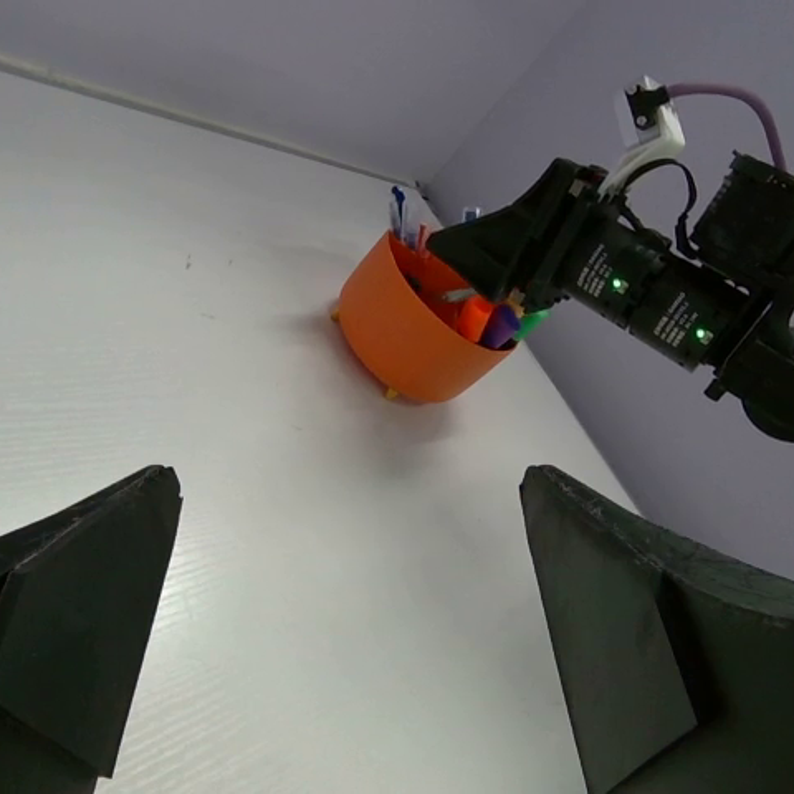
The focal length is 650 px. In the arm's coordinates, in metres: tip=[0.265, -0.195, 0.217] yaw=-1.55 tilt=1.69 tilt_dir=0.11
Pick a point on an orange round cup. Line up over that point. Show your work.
Orange round cup: pixel (396, 326)
Spot straight below the gripper: (66, 750)
Error right in the image: about 0.128 m
Error up in the image: about 0.322 m
Image right, in the arm's axes = (cos(yaw), sin(yaw)) = (cos(-1.55), sin(-1.55)) = (0.021, -1.000)
Image up, in the arm's axes = (-sin(yaw), cos(yaw)) = (1.000, 0.021)
Move = error right * image right + error up * image up = 0.128 * (0.021, -1.000) + 0.322 * (1.000, 0.021) = (0.325, -0.121) m
New position = tip + move = (0.265, -0.195) + (0.325, -0.121) = (0.590, -0.316) m
Distance to move = sqrt(0.325^2 + (-0.121)^2) = 0.347 m
Lined up already (within 0.02 m)? 0.347 >= 0.02, so no
